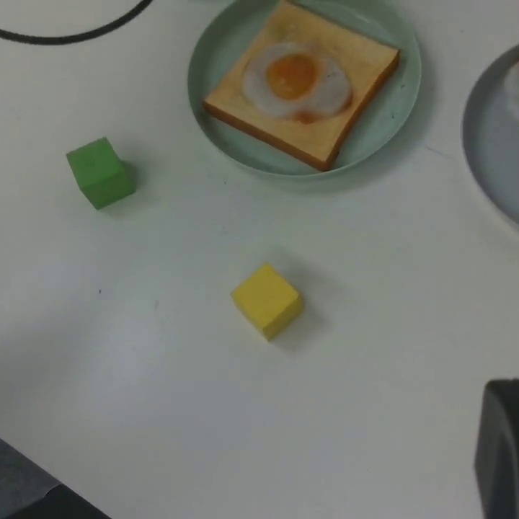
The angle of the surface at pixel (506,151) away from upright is 89 deg.
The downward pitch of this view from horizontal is 67 deg.
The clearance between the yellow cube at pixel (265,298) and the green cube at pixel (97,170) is 131 millimeters.
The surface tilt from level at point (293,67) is 2 deg.
